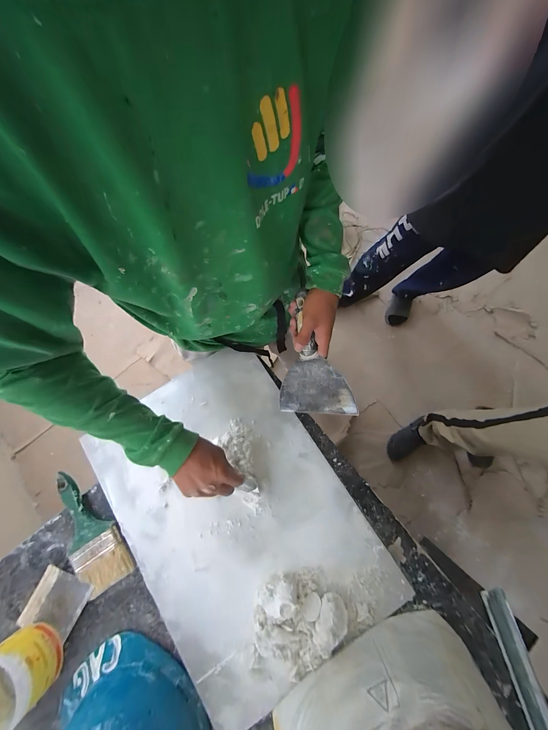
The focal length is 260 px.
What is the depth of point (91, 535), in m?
0.506
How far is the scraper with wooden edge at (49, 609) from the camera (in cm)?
49.0
